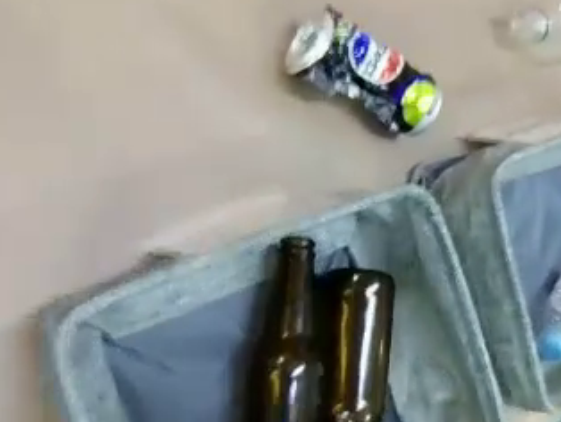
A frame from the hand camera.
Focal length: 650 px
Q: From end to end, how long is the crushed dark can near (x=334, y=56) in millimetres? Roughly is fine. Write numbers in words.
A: One hundred thirty-one millimetres
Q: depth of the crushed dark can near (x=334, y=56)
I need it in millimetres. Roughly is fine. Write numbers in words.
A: Four hundred eighty-three millimetres
